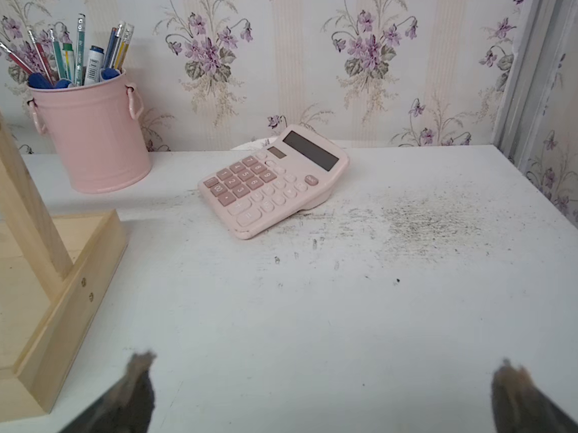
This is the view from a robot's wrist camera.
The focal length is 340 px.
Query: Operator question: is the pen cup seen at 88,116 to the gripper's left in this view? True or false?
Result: true
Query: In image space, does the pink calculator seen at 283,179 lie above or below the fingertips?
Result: above
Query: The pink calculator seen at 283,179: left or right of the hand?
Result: left
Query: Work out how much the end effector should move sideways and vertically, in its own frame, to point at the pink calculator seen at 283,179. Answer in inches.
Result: left 1.5 inches and down 2.7 inches
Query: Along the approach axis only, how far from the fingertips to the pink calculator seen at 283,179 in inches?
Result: 10.9 inches
